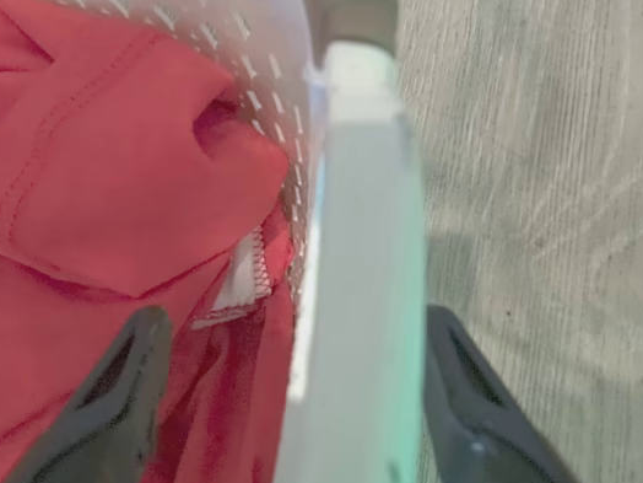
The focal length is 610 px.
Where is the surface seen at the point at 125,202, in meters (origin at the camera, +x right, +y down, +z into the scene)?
(-0.047, -0.009, 0.142)

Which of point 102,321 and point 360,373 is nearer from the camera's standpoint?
point 360,373

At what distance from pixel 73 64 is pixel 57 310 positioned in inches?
2.45

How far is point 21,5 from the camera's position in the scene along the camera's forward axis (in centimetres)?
14.0

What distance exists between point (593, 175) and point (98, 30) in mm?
178

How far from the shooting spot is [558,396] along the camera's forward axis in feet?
0.711

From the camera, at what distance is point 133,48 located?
0.137 m

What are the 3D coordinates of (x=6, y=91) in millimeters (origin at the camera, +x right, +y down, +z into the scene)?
(-81, -39, 150)

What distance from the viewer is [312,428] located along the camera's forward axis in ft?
0.208

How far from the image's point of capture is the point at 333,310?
6.6cm

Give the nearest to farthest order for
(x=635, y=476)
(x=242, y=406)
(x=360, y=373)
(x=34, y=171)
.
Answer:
1. (x=360, y=373)
2. (x=34, y=171)
3. (x=242, y=406)
4. (x=635, y=476)

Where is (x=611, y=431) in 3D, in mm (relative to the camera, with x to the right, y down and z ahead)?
(98, 65, 214)

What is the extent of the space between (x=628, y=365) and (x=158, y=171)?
17.4cm

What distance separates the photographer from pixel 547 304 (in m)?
0.222

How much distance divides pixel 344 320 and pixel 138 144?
9.1 cm

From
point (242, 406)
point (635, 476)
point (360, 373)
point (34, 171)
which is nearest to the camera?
point (360, 373)

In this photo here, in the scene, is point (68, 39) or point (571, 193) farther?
point (571, 193)

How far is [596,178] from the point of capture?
0.227 meters

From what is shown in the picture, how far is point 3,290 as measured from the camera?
153 millimetres

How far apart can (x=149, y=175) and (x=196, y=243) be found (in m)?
0.021

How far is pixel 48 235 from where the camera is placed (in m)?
0.140

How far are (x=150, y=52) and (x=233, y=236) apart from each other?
0.049 m
